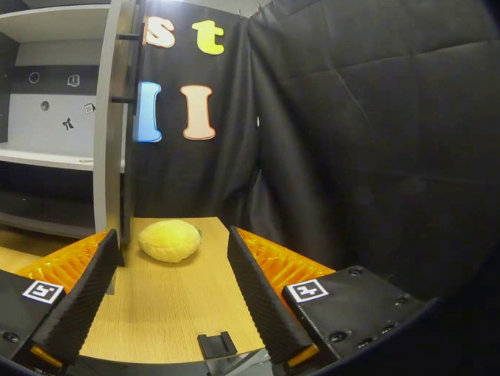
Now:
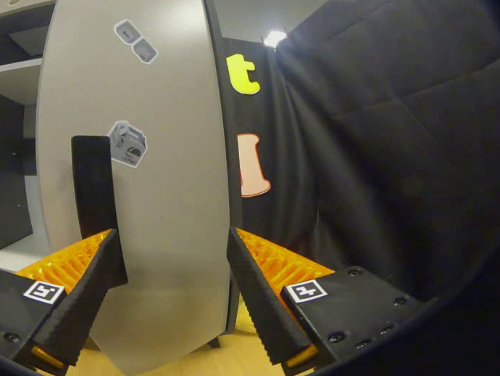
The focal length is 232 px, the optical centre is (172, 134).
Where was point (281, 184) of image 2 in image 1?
[228, 135]
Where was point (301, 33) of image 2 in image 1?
[270, 7]
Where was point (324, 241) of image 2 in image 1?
[261, 197]
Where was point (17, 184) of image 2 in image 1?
[4, 100]
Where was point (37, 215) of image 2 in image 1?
[16, 126]
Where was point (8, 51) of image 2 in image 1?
[13, 4]
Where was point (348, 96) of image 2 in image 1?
[296, 64]
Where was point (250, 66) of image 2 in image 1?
[219, 31]
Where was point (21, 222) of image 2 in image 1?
[0, 128]
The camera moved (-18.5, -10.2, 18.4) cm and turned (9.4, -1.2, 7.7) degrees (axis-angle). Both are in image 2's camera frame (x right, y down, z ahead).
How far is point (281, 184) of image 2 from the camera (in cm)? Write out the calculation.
Same point in image 1: (228, 135)
Lens distortion: too large to triangulate
Depth by eye ~ 93.6 cm
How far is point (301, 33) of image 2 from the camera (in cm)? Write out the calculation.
Same point in image 1: (270, 7)
Lens distortion: too large to triangulate
Depth by eye ~ 91.7 cm
